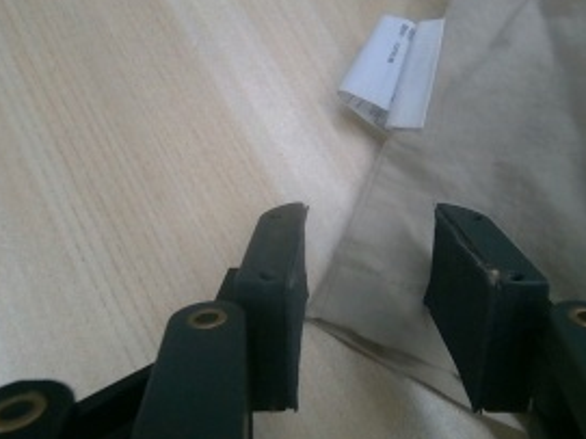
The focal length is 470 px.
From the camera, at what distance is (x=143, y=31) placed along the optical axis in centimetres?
13.8

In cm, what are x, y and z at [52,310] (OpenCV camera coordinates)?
(-5.6, 2.1, 11.4)

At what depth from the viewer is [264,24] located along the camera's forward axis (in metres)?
0.140

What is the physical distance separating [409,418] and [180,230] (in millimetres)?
71

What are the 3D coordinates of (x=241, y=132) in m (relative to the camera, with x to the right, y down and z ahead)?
(-0.014, -0.024, 0.129)

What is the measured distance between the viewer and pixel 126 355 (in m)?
0.111

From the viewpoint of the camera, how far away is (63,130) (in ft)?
0.419

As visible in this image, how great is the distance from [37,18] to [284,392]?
0.128 m

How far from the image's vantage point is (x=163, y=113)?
0.130 meters

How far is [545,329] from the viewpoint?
0.062 m

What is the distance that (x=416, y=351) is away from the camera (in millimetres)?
112

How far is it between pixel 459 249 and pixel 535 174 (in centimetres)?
3.6

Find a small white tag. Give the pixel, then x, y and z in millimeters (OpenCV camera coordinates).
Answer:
(394,72), at (28, -40, 124)

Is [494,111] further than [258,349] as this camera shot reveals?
Yes

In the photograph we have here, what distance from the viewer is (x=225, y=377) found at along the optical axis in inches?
2.18

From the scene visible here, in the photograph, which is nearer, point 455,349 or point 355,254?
point 455,349

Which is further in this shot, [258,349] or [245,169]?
[245,169]

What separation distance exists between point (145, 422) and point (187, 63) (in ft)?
0.356

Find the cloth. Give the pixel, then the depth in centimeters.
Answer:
(561,135), 10.0 centimeters
